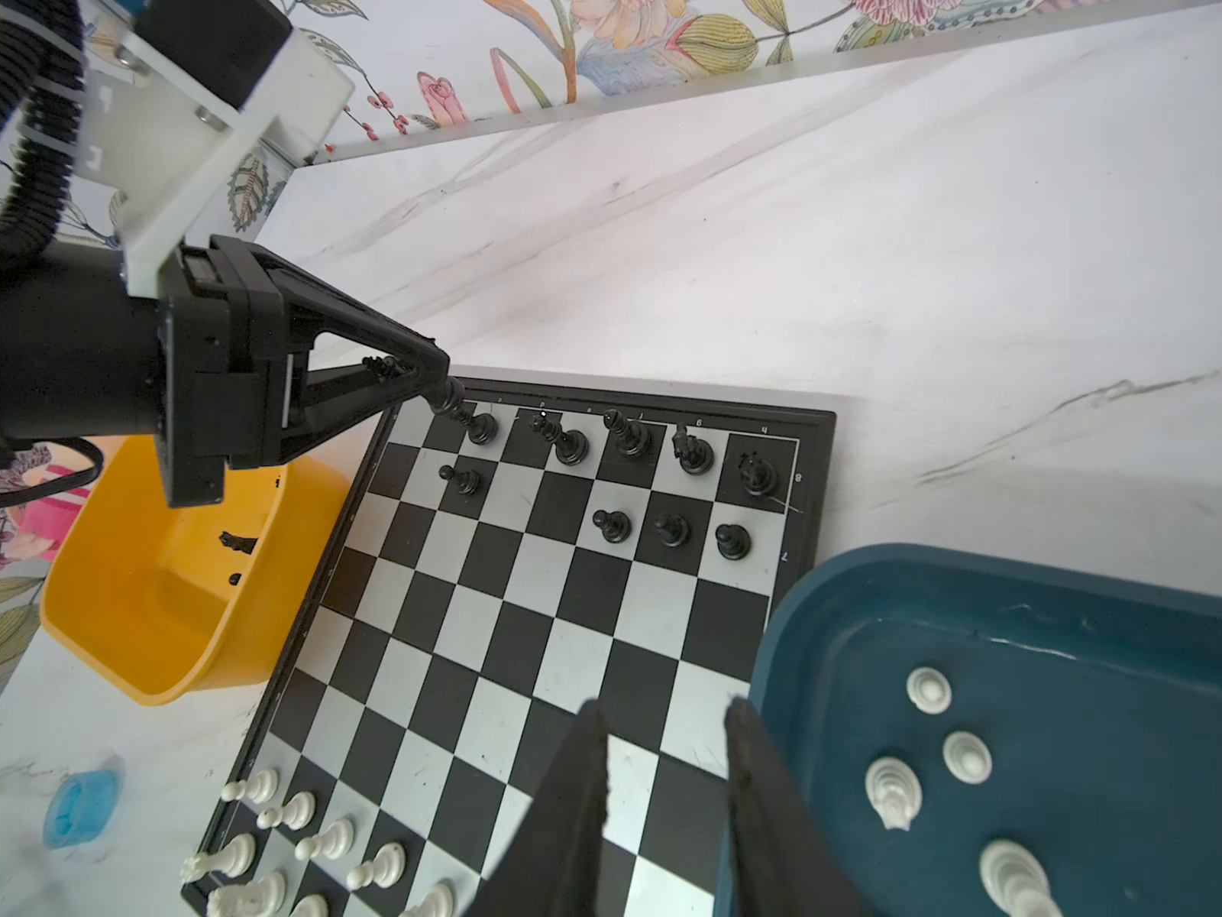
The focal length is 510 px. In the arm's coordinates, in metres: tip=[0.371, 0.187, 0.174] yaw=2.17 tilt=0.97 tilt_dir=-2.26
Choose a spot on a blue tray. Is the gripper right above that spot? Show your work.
Blue tray: at (1135, 636)
Spot straight below the gripper: (775, 710)
Error right in the picture ~ 0.122 m
Error up in the picture ~ 0.021 m
Picture right, in the arm's axes = (cos(yaw), sin(yaw)) = (cos(2.17), sin(2.17)) = (-0.564, 0.826)
Picture up, in the arm's axes = (-sin(yaw), cos(yaw)) = (-0.826, -0.564)
Move = error right * picture right + error up * picture up = 0.122 * (-0.564, 0.826) + 0.021 * (-0.826, -0.564) = (-0.086, 0.089) m
Goal = tip + move = (0.371, 0.187) + (-0.086, 0.089) = (0.285, 0.276) m
Length of the move = sqrt((-0.086)**2 + 0.089**2) = 0.124 m
Lined up (within 0.02 m)? 0.124 >= 0.02, so no
